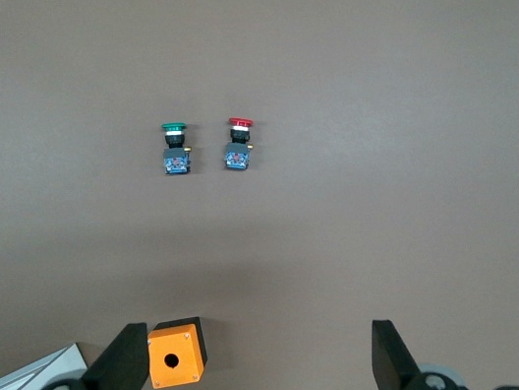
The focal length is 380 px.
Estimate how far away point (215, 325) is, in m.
0.635
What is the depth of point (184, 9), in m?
0.603
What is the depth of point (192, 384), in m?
0.642
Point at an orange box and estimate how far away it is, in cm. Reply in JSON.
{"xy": [177, 350], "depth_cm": 57.3}
